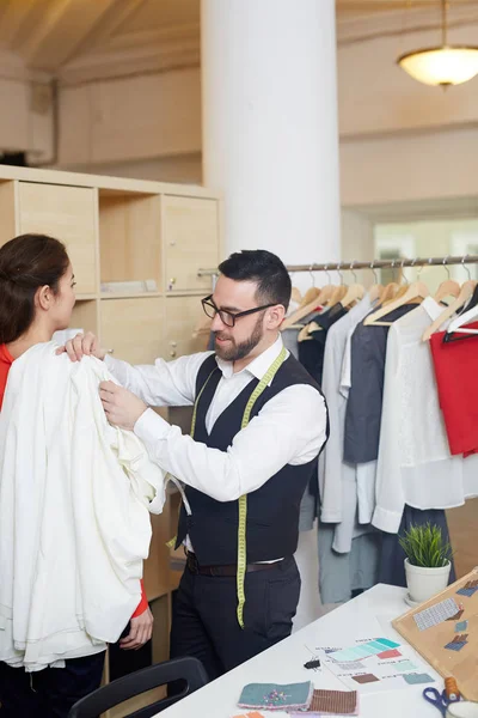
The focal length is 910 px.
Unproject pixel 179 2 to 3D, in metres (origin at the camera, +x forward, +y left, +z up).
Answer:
(6.07, 0.39, 2.36)

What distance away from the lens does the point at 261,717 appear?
5.97ft

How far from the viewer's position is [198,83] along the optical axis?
6855 mm

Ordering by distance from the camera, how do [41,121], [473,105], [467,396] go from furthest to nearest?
1. [41,121]
2. [473,105]
3. [467,396]

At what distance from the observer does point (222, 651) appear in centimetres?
251

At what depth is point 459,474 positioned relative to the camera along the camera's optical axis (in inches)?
120

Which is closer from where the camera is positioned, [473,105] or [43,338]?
[43,338]

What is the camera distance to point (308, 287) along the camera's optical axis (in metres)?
3.79

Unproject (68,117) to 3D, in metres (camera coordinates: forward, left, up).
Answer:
(7.56, 1.41, 1.99)

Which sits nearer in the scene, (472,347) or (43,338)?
(43,338)

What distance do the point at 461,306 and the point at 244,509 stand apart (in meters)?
1.16

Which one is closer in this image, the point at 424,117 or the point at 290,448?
the point at 290,448

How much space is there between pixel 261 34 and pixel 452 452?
1.82 meters

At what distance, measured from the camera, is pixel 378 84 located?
6.10 m

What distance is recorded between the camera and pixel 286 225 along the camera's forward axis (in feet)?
12.2

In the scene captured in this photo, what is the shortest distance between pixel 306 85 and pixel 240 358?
63.0 inches

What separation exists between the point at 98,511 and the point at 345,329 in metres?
1.35

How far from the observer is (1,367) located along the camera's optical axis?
2.36m

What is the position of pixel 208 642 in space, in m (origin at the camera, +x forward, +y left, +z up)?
(2.59, 0.09, -0.80)

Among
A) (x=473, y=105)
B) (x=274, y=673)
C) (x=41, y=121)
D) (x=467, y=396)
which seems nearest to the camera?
(x=274, y=673)

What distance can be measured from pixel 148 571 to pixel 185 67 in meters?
4.49

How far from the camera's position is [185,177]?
7.18 meters

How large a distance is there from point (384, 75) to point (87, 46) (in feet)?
7.73
